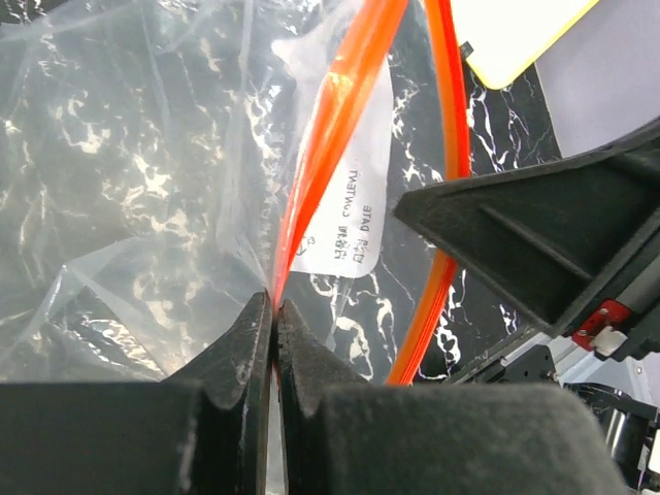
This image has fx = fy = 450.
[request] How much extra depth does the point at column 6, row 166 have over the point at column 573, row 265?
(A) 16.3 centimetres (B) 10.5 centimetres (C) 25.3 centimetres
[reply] (B)
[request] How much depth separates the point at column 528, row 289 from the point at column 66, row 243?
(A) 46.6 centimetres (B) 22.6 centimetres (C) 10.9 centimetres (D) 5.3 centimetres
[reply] (C)
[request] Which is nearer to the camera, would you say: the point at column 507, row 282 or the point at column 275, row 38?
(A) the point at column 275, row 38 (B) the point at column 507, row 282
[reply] (B)
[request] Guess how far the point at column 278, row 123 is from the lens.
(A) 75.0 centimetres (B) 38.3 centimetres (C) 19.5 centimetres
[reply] (B)
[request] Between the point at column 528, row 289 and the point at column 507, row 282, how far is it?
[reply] 0.8 centimetres
